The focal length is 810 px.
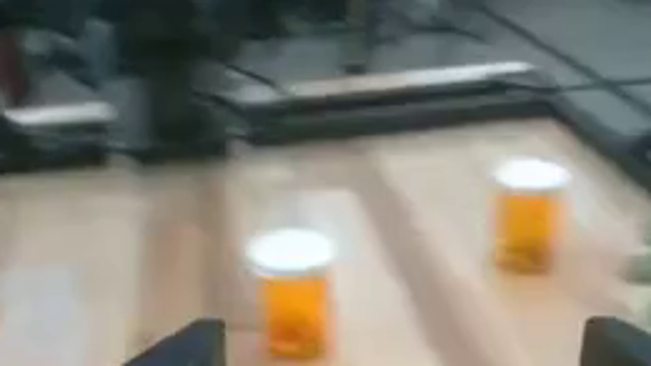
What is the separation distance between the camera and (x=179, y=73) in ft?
2.378

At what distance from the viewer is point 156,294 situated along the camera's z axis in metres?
0.545

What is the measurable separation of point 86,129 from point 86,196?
110mm

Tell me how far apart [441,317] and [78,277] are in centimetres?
25.4

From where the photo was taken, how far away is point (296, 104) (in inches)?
31.88

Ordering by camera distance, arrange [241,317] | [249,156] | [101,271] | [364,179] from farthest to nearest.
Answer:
1. [249,156]
2. [364,179]
3. [101,271]
4. [241,317]

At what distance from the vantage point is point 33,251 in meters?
0.603

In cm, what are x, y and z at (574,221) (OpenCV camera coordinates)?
(18.8, 3.0, 61.2)

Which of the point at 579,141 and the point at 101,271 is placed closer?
the point at 101,271

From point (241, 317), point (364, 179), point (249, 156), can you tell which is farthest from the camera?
point (249, 156)

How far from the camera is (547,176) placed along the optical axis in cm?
53.2

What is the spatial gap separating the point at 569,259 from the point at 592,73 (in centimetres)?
309.2

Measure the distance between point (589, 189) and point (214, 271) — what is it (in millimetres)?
310

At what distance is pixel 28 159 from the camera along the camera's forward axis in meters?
0.735

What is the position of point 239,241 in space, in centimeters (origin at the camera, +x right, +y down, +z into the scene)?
(-6.4, 4.4, 60.6)

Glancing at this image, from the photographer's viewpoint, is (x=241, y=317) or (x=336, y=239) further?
(x=336, y=239)

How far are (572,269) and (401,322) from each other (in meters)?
0.131

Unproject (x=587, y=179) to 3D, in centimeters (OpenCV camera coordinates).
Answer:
(21.7, -0.3, 67.3)

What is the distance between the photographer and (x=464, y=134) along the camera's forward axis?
774 mm

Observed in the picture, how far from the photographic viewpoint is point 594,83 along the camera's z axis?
11.263 feet

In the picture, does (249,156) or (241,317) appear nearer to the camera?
(241,317)

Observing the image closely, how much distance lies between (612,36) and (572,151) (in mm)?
3410

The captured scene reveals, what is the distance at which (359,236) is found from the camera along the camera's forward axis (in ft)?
1.987
